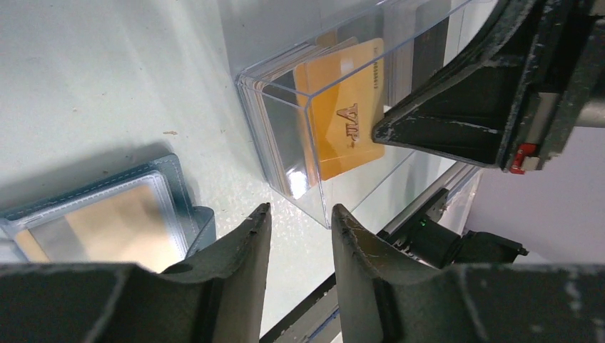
the spot at pixel column 332, row 157 depth ... 210 mm
nearer to lens (the spot at pixel column 418, row 304 / the spot at pixel column 442, row 152) ... The spot at pixel column 418, row 304
the spot at pixel column 272, row 252 depth value ... 269 mm
distance camera to the spot at pixel column 566, row 35 ... 149 mm
the spot at pixel column 472, row 68 depth from viewpoint ... 170 mm
estimated depth of the spot at pixel column 143, row 184 ... 151 mm
